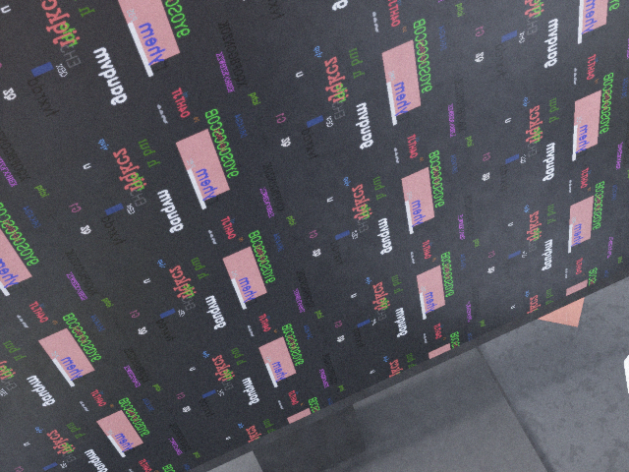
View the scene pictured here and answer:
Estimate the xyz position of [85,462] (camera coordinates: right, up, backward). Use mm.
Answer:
(-99, -98, -548)

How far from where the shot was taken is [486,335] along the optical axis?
614mm

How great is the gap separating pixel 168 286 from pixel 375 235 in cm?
8.6

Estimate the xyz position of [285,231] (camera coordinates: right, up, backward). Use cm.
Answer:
(-1.1, 0.2, -47.3)

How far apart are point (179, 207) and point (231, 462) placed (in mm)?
290

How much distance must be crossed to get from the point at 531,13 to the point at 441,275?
5.93 inches

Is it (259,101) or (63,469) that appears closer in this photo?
(259,101)

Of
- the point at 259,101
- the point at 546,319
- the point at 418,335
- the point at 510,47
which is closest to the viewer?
the point at 259,101

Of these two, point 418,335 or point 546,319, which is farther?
point 546,319

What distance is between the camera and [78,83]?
0.370 m

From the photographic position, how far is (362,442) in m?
0.676

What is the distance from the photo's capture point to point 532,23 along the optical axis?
436mm

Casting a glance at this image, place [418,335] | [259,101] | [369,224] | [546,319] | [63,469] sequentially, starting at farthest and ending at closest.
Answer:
[546,319] > [418,335] > [63,469] > [369,224] > [259,101]

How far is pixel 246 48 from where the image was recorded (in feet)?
1.272

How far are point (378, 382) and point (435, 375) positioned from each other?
10.6cm

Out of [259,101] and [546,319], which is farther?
[546,319]

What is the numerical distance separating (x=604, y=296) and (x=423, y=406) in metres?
0.125

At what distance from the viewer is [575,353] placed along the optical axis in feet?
2.326

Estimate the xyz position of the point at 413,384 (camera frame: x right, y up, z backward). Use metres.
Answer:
(0.055, -0.083, -0.702)

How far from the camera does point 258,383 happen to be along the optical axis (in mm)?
556

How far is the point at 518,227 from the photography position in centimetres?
54.3

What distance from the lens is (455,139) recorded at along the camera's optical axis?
0.472 metres
